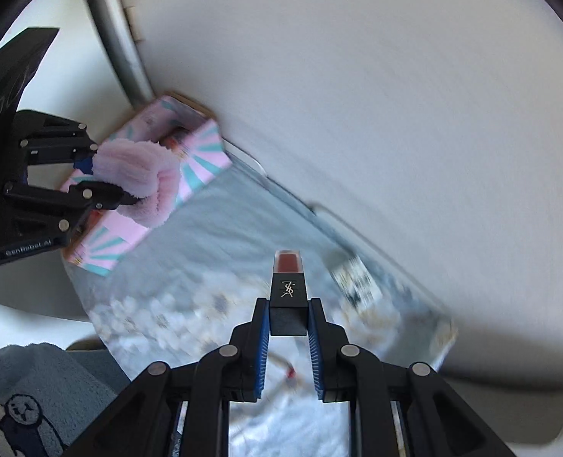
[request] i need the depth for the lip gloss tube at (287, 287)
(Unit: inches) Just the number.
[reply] 5.0
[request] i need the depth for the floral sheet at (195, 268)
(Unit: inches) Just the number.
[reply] 13.6
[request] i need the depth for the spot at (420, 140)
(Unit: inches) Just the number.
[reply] 6.5
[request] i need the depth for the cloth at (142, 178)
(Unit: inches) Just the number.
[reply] 6.0
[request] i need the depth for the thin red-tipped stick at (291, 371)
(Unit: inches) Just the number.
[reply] 11.1
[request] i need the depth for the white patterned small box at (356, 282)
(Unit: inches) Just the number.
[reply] 12.9
